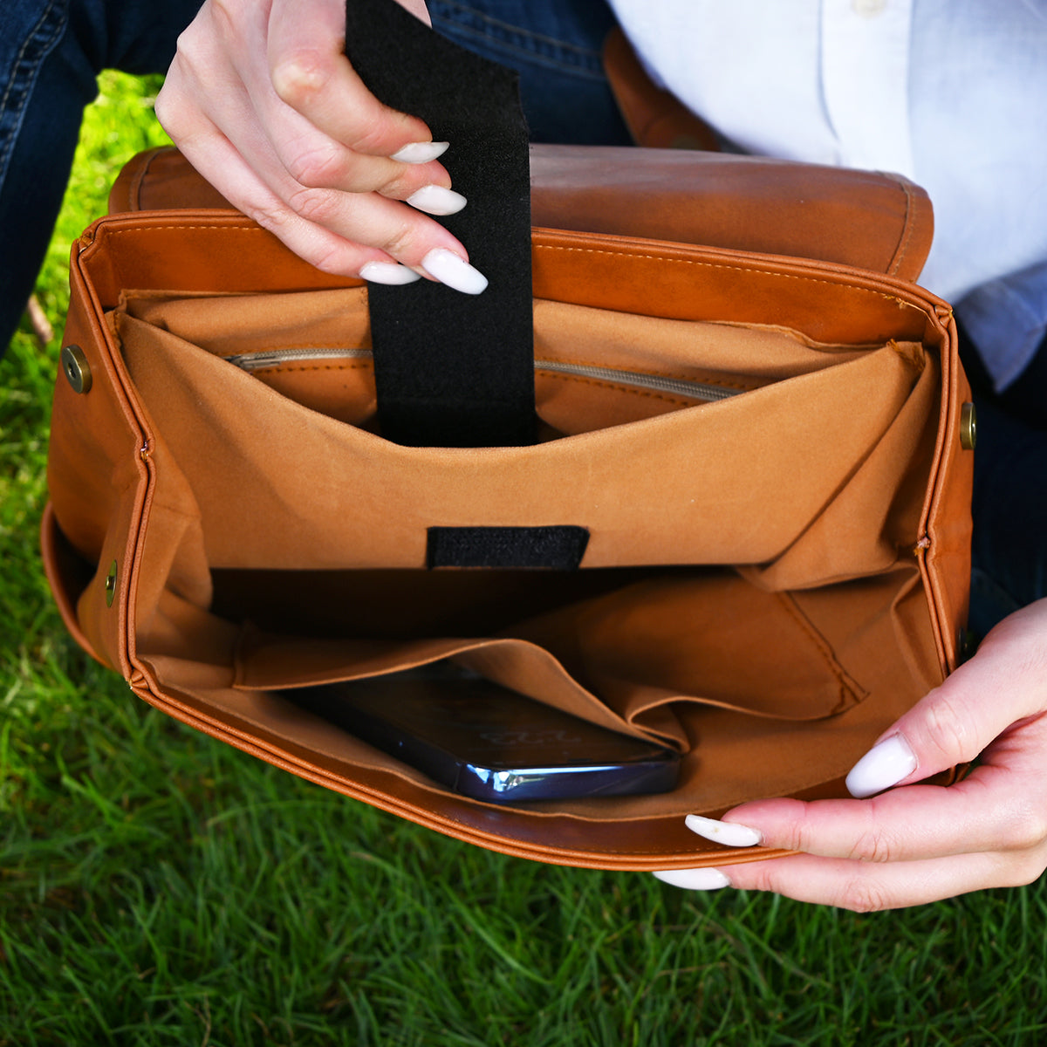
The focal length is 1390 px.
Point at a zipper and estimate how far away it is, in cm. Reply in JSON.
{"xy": [538, 365], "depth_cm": 45.3}
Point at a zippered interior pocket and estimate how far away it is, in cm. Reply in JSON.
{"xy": [566, 356], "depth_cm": 44.9}
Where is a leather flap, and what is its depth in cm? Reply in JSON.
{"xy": [668, 202], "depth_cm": 43.8}
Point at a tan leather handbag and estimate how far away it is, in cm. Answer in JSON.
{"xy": [646, 449], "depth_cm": 44.5}
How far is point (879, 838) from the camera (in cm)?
41.4
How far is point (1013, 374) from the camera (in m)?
0.571
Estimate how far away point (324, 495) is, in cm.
46.1
